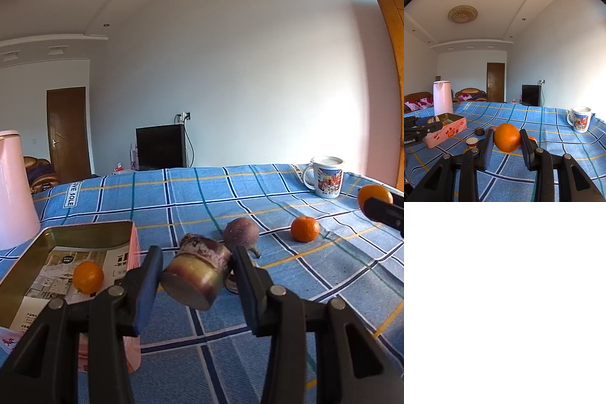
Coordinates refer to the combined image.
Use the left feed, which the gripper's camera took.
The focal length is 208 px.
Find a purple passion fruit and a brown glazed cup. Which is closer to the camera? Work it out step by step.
Purple passion fruit: pixel (240, 233), depth ≈ 25.5 cm
Brown glazed cup: pixel (196, 277), depth ≈ 9.3 cm
Depths: 9.3 < 25.5
Closer: brown glazed cup
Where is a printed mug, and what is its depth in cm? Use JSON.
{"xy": [327, 177], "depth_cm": 44.9}
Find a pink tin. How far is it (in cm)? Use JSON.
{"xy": [67, 234], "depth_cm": 26.6}
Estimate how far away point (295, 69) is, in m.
1.015
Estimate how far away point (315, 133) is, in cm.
107.0
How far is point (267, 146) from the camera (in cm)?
133.7
